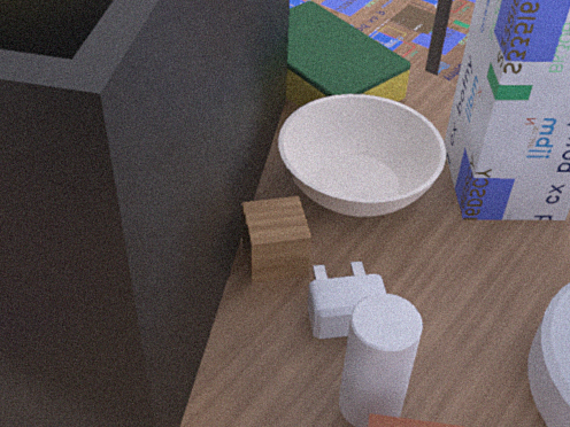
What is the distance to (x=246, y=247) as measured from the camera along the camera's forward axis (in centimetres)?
45.4

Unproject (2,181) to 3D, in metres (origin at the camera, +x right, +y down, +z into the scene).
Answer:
(-0.088, -0.010, 0.244)

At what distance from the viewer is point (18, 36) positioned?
566 mm

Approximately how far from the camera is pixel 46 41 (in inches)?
22.25

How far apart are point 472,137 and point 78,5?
28.3 cm

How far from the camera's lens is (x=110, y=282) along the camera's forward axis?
0.270 m

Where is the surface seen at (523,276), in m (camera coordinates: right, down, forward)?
(0.143, 0.038, 0.461)

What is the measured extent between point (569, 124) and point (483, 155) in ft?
0.168

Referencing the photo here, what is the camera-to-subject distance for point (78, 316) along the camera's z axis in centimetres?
28.8

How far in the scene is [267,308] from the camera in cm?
43.9

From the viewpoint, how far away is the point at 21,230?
0.851 ft

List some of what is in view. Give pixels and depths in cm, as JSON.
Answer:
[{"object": "charger", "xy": [338, 299], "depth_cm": 41.2}, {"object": "cylinder", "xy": [378, 357], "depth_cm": 34.1}, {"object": "block", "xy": [276, 239], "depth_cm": 43.0}, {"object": "bowl", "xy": [361, 154], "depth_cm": 52.8}]

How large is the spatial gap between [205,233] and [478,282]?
17.7 cm

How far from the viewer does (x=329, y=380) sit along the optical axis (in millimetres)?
406

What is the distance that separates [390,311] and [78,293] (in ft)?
0.466
